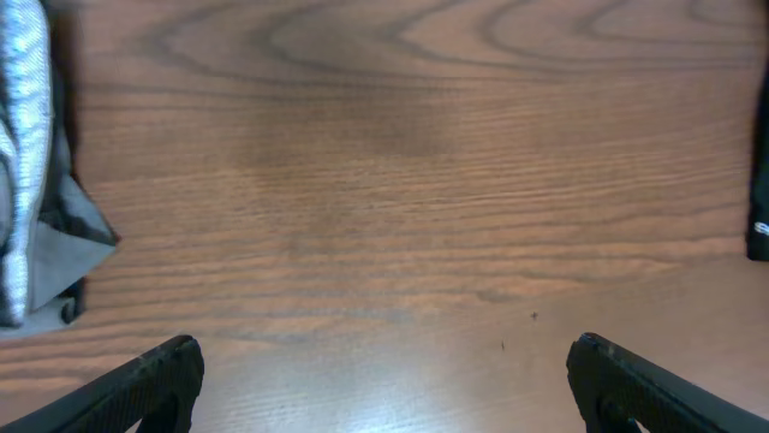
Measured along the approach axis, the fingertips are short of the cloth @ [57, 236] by 15.3 centimeters.
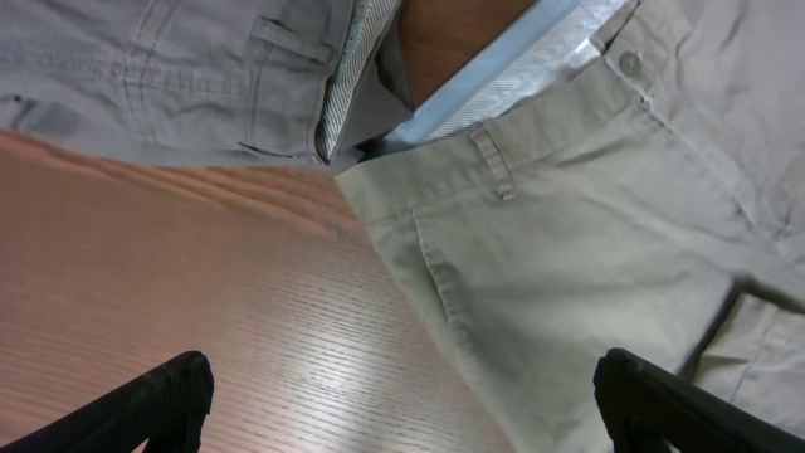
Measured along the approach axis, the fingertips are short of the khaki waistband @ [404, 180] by 19.6 centimeters.
